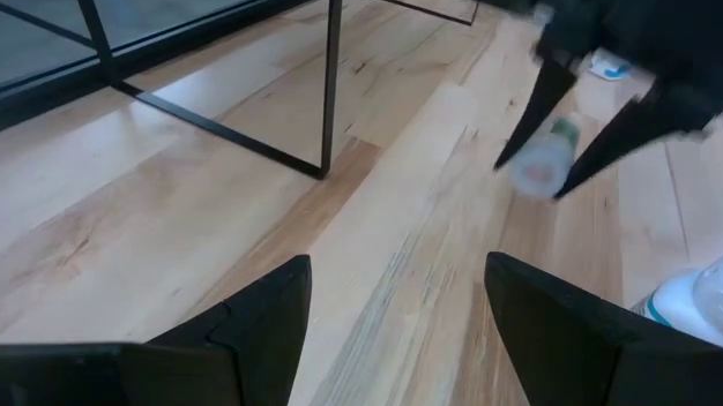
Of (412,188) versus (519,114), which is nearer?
(412,188)

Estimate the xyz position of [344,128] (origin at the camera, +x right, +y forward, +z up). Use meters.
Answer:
(-0.014, 0.308, 0.061)

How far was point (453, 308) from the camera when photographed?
0.20 metres

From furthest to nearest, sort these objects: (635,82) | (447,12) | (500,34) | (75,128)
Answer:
(447,12) > (500,34) > (635,82) > (75,128)

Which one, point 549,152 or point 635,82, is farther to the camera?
point 635,82

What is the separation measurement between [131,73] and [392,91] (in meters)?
0.23

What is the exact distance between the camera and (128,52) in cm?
31.9

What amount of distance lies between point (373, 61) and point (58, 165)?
0.30 meters

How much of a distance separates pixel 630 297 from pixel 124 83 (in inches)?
15.89

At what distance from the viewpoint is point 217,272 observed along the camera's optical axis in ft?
0.65

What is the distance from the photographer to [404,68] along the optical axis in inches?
15.87

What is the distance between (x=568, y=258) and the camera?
0.776 ft

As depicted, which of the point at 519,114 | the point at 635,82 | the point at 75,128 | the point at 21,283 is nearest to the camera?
the point at 21,283

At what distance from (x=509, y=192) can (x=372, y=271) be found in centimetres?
13.2

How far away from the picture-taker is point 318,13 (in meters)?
0.49

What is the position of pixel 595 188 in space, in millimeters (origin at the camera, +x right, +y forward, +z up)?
(186, 294, 11)

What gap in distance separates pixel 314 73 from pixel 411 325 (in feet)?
0.89

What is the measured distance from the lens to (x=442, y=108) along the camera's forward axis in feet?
1.15

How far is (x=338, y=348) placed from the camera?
6.94 inches

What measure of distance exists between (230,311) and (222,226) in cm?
16.0

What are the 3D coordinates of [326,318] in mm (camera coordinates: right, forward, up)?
(-18, 186, -58)

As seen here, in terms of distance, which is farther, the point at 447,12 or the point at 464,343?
the point at 447,12

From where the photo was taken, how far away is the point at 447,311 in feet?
0.65
